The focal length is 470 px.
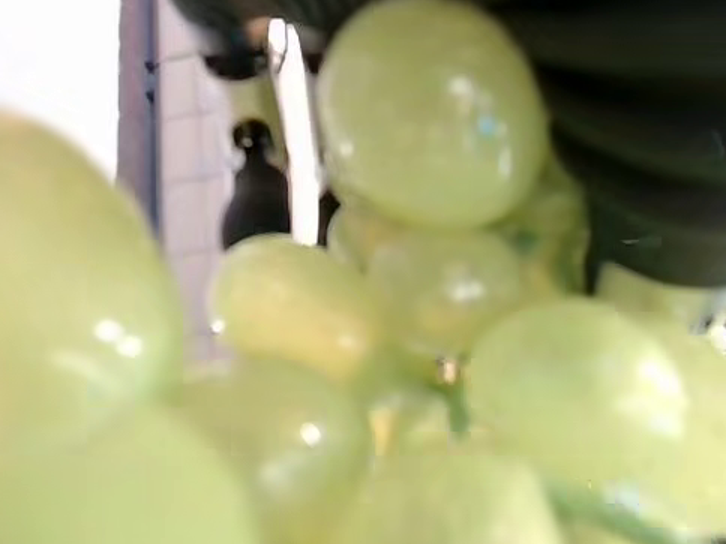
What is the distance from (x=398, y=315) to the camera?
71 mm

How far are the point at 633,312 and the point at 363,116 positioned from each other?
0.047 m

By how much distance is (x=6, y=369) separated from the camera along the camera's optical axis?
0.095 meters

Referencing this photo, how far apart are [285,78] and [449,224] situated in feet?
0.332

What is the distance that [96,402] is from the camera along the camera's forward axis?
67 millimetres

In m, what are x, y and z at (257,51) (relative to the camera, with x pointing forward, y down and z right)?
(0.093, -0.043, -0.021)

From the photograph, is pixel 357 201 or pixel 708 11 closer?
pixel 708 11

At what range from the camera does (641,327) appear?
6.3 cm

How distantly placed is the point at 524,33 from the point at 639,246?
3.2 cm

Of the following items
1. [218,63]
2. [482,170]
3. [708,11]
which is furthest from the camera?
[218,63]

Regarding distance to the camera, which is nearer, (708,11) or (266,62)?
(708,11)

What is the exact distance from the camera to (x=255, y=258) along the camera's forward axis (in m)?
0.079

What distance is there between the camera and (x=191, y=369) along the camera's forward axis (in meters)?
0.075

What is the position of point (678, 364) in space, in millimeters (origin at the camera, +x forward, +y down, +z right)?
(59, 12, 41)

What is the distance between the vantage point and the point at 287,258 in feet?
0.250

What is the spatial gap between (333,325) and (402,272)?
14mm

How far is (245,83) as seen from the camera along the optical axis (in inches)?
4.18

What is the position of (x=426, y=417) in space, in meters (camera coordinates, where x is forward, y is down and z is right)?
(0.070, 0.022, 0.010)

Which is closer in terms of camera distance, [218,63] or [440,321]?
[440,321]

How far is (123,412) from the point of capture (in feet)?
0.214

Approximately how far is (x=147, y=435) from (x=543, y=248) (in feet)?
0.197

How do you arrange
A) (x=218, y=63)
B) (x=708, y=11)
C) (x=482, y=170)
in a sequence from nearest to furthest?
(x=708, y=11) < (x=482, y=170) < (x=218, y=63)
